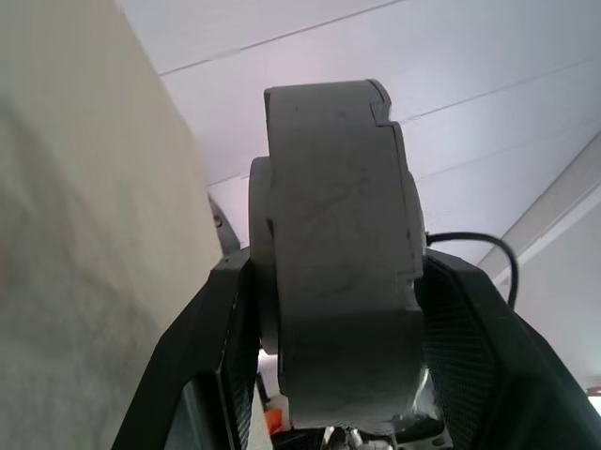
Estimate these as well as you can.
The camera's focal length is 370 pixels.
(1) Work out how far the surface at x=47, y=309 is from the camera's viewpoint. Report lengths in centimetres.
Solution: 19.1 cm.
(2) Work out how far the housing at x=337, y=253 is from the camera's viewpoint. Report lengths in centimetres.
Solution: 7.7 cm.
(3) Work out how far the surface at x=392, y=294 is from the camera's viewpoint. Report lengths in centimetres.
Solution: 7.5 cm.
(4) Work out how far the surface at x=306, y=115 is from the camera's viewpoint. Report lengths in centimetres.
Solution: 9.3 cm.
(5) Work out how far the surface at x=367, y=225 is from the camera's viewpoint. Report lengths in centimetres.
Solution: 8.0 cm.
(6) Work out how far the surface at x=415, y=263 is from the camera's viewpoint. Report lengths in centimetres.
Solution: 7.7 cm.
